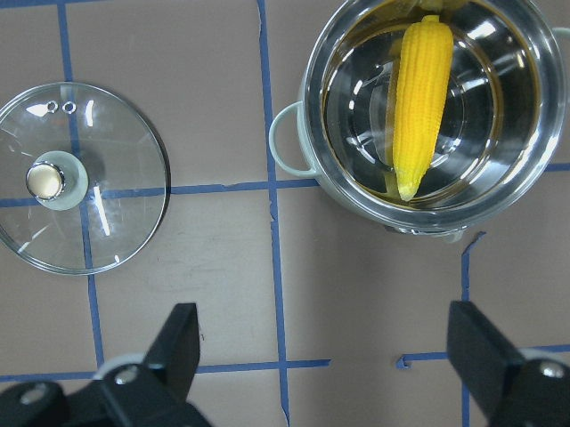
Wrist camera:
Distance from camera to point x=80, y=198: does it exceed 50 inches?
no
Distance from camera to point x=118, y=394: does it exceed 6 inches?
no
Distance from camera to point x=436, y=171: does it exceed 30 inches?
no
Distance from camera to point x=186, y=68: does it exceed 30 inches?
no
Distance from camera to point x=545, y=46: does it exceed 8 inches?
yes
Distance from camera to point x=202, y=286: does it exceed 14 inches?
yes
